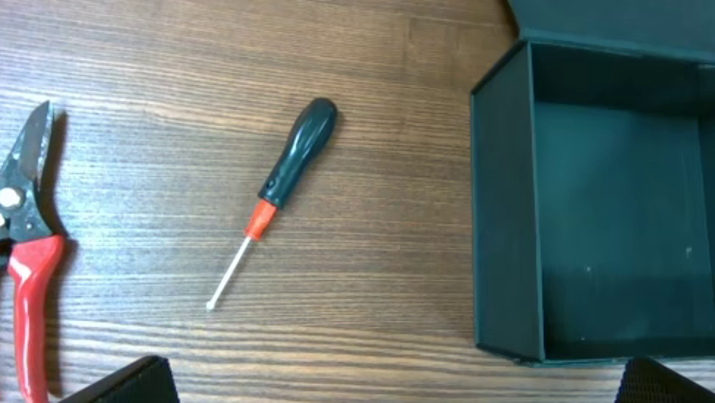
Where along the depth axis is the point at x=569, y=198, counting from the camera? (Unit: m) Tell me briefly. The point at x=569, y=198 is at a depth of 0.333 meters.
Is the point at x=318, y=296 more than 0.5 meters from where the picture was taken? no
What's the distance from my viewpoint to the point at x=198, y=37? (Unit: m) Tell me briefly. From the viewpoint of this photo, the point at x=198, y=37 is 0.318 meters away.
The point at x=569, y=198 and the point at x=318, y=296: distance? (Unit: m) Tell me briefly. Taking depth into account, the point at x=569, y=198 and the point at x=318, y=296 are 0.191 meters apart.
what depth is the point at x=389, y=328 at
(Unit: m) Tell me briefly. The camera is separated from the point at x=389, y=328 by 0.303 meters.
